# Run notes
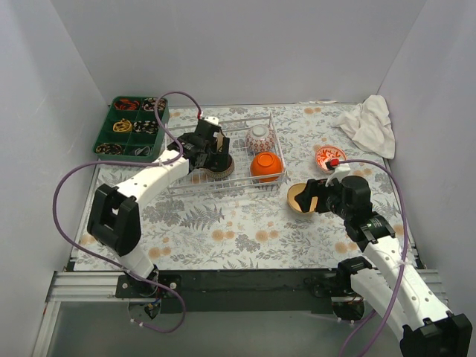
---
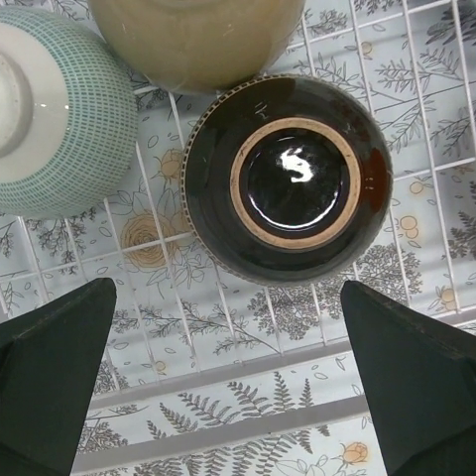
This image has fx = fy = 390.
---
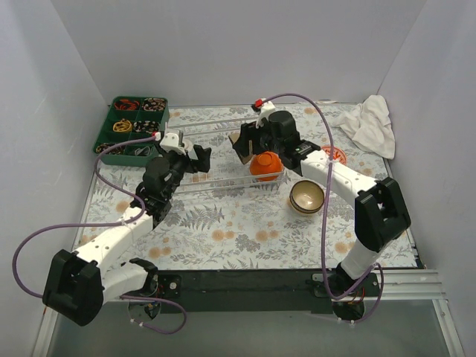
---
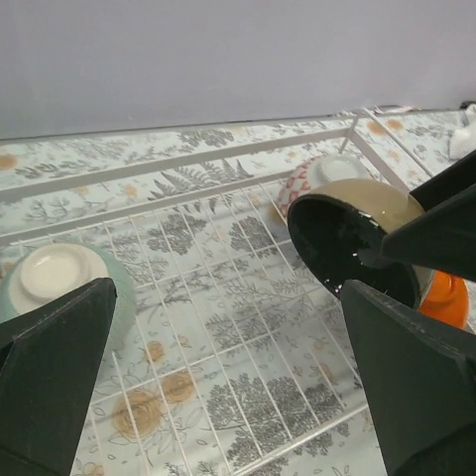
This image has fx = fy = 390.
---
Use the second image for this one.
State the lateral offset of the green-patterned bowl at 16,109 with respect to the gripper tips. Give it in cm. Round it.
left by 9 cm
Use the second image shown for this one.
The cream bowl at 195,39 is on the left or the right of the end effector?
left
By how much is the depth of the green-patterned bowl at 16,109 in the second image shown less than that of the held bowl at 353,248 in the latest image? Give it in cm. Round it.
13 cm
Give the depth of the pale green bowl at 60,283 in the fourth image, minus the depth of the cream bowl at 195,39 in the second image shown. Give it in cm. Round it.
11 cm
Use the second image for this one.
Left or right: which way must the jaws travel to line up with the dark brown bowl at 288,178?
right
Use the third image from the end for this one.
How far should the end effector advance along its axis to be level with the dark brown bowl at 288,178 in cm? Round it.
5 cm
